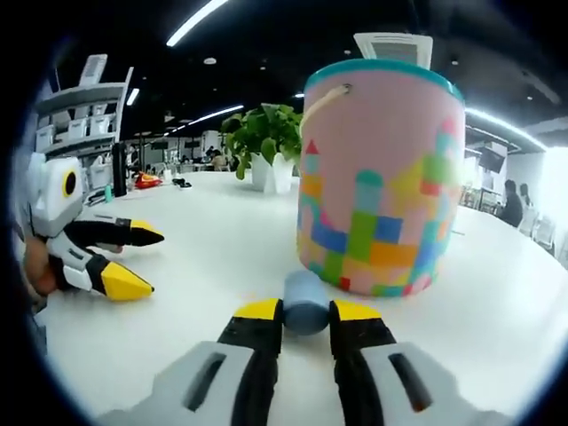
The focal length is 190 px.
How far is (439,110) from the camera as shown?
0.309 feet

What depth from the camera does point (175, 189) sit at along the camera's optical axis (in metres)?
0.60

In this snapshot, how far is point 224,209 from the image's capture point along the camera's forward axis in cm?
38.1

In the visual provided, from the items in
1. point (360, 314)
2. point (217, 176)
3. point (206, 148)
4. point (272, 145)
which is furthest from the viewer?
point (206, 148)

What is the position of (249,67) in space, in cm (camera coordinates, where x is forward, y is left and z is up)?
(253.5, 91.3, 277.7)

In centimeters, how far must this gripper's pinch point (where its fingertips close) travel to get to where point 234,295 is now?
6.9

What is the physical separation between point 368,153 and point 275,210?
0.29 metres

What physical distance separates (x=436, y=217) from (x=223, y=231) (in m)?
0.27

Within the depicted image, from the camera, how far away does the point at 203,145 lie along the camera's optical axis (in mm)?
5485

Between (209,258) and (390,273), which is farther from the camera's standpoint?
(209,258)

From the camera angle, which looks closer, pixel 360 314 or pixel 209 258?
pixel 360 314

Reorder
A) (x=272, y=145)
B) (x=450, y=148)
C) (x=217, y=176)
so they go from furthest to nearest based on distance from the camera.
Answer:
(x=217, y=176) → (x=272, y=145) → (x=450, y=148)

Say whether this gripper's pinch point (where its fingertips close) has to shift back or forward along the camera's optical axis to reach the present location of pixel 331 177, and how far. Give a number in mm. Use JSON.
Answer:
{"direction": "forward", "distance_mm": 20}

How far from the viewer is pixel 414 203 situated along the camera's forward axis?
11.7 centimetres

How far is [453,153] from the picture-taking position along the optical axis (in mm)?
107

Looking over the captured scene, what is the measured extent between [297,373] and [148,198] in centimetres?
63.3

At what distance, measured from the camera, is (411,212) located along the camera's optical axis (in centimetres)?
11.9

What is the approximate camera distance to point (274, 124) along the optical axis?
0.50 m

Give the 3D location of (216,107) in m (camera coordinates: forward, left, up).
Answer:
(4.345, 2.408, 3.164)

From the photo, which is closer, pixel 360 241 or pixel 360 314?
pixel 360 314

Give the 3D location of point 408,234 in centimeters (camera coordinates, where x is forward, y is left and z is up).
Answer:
(12.4, -8.3, -1.4)

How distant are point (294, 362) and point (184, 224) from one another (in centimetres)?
29.1

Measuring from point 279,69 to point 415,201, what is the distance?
12.508 feet

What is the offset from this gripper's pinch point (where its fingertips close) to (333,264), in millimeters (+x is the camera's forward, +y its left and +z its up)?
(33, -19, 13)

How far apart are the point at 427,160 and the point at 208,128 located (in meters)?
6.69

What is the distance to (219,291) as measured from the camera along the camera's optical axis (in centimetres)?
14.4

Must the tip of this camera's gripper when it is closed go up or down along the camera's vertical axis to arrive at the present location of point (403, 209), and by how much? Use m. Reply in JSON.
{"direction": "up", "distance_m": 0.061}
